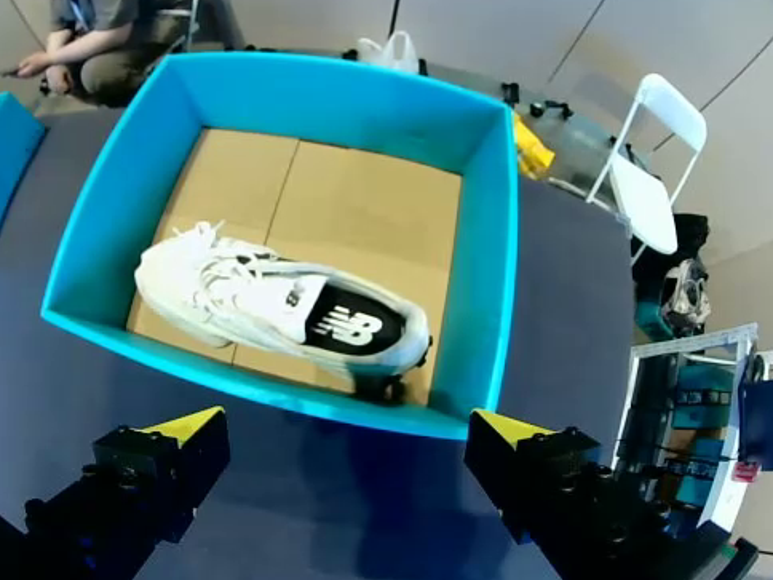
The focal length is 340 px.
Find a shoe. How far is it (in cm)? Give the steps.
Pixel: (224, 290)
Edge pixels: (267, 348), (299, 263)
Size in pixels = sqrt((299 - 267)^2 + (348 - 263)^2) = 91 px
Actual size ≈ 6.9 cm
Depth = focal length * actual size / size in pixels = 340 * 6.9 / 91 = 25.8 cm
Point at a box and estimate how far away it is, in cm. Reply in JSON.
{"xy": [433, 123], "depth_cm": 31.9}
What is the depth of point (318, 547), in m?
0.296
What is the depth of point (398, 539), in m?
0.302
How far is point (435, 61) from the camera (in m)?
1.298
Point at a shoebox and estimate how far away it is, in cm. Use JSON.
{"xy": [398, 194], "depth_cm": 38.5}
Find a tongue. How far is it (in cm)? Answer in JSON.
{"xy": [281, 299], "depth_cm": 24.3}
